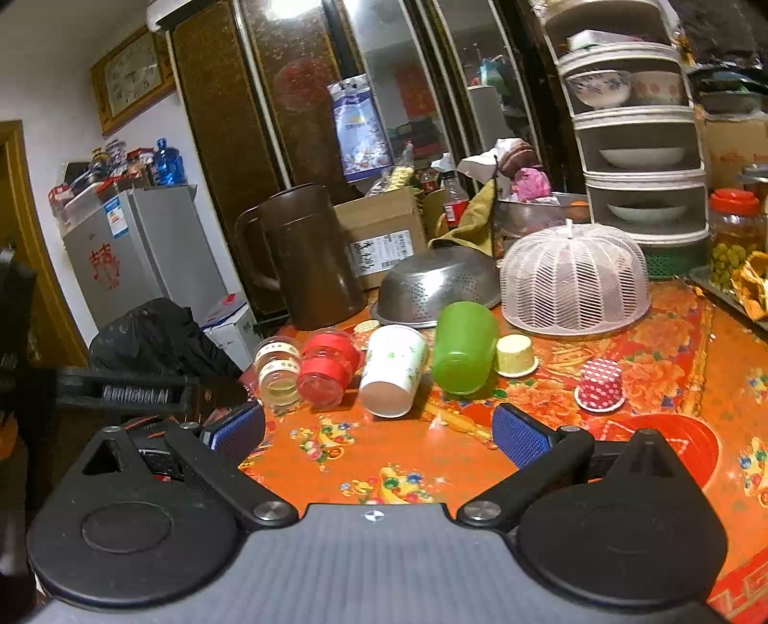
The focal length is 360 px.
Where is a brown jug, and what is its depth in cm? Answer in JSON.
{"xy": [307, 259], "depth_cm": 62.0}
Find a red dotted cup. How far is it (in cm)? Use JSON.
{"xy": [599, 386], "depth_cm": 25.6}
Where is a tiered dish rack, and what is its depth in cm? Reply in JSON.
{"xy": [638, 143], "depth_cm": 38.9}
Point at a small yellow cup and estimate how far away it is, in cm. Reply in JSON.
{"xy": [516, 355], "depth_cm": 34.4}
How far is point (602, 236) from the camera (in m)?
0.38
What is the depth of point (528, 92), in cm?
96.7
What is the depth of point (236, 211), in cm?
120.8
